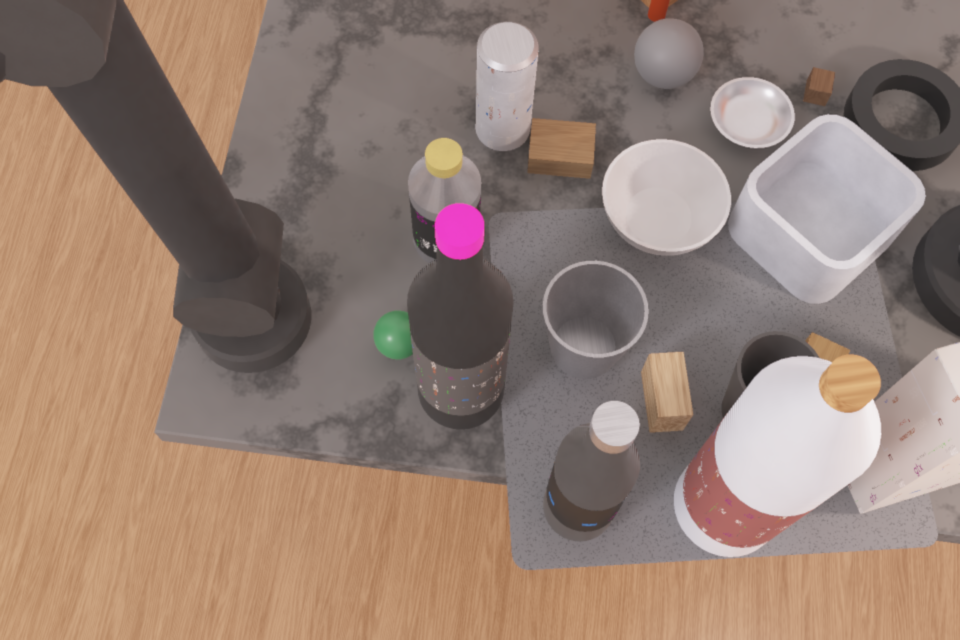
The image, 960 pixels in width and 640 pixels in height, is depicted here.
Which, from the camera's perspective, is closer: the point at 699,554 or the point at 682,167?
the point at 699,554

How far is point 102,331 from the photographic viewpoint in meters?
1.899

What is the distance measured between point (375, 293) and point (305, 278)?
0.218 ft

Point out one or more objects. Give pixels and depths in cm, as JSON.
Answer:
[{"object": "can", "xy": [505, 85], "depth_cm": 90.2}, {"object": "bottle", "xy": [780, 452], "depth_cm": 63.5}]

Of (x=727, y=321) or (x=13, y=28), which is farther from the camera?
(x=727, y=321)

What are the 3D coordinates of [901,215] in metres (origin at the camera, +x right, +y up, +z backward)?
(0.367, 0.091, -0.900)

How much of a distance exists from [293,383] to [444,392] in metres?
0.168

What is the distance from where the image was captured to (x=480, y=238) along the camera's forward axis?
0.632 m

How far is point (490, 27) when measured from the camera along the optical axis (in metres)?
0.898

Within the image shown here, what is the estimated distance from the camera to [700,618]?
5.622ft

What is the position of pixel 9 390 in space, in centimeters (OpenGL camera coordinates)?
(-84.2, -12.6, -185.2)

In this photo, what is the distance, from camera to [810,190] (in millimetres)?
989

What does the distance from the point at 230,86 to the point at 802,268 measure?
150.5cm

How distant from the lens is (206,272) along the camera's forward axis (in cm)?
77.2

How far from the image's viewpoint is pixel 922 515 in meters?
0.870

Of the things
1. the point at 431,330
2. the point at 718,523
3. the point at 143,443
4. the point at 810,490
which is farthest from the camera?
the point at 143,443

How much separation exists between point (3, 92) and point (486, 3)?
55.89 inches

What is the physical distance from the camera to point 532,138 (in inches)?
38.59
